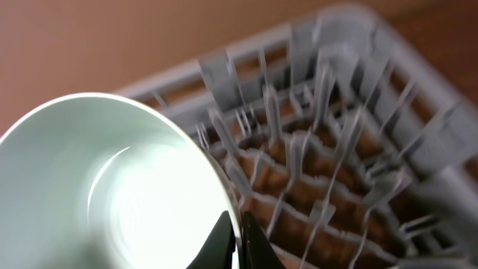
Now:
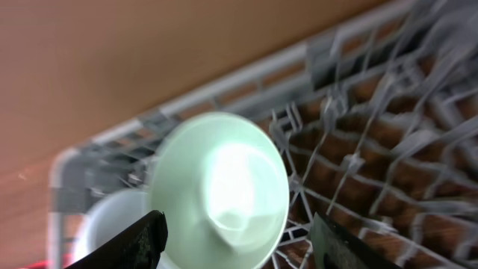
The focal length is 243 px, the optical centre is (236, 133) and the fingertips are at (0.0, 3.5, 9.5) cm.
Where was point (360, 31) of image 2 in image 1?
[246, 53]
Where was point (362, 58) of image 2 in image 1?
[263, 81]
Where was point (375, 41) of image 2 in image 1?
[266, 65]
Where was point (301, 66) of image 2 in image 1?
[200, 83]
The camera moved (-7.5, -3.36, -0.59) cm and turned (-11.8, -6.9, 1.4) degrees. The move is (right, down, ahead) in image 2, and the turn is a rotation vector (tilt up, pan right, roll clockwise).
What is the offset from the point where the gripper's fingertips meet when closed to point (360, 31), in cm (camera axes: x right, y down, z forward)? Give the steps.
In image 1: (246, 53)
Lens distortion: small
With the camera's turn undone = (246, 53) rotated by (11.8, 6.9, -1.4) degrees = (275, -10)
Disparity in x = 275 - 360 = -85 px
Pixels from centre = 275 - 236 = 39 px
Depth = (focal length * move right - pixels from centre * move ahead) / disparity = (243 * (-7.5) - 39 * (-0.59)) / (-85) = (-1822.5 - (-23.01)) / (-85) = -1799.49 / (-85) = 21.2 cm
Right of the camera = (x - centre x) * depth / focal length = (360 - 236) * 21.2 / 243 = 10.8 cm
Down from the camera = (y - centre y) * depth / focal length = (31 - 133) * 21.2 / 243 = -8.9 cm
From the fingertips = (right, down, depth) - fingertips = (10.8, -8.9, 21.2) - (0.0, 3.5, 9.5) = (10.8, -12.4, 11.7) cm
Between the fingers? no
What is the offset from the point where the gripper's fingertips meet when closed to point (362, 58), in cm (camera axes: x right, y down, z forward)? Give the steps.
In image 1: (263, 81)
Lens distortion: small
With the camera's turn undone = (263, 81) rotated by (11.8, 6.9, -1.4) degrees = (294, 22)
Disparity in x = 294 - 362 = -68 px
Pixels from centre = 294 - 236 = 58 px
Depth = (focal length * move right - pixels from centre * move ahead) / disparity = (243 * (-7.5) - 58 * (-0.59)) / (-68) = (-1822.5 - (-34.22)) / (-68) = -1788.28 / (-68) = 26.3 cm
Right of the camera = (x - centre x) * depth / focal length = (362 - 236) * 26.3 / 243 = 13.6 cm
Down from the camera = (y - centre y) * depth / focal length = (58 - 133) * 26.3 / 243 = -8.1 cm
From the fingertips = (right, down, depth) - fingertips = (13.6, -8.1, 26.3) - (0.0, 3.5, 9.5) = (13.6, -11.6, 16.8) cm
Between the fingers? no
